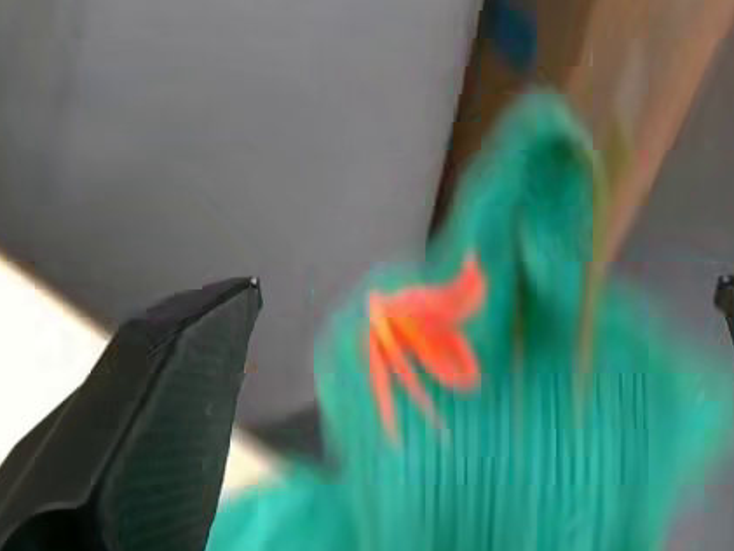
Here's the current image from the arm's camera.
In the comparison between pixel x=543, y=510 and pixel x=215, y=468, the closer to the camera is pixel x=215, y=468.
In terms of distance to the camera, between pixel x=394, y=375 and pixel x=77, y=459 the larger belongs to pixel x=394, y=375.
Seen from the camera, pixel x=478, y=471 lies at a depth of 0.132 m.
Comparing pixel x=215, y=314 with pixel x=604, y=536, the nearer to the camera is pixel x=215, y=314.
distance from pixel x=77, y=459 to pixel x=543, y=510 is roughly 0.090 m
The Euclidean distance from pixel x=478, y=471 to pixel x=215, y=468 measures 0.059 m.
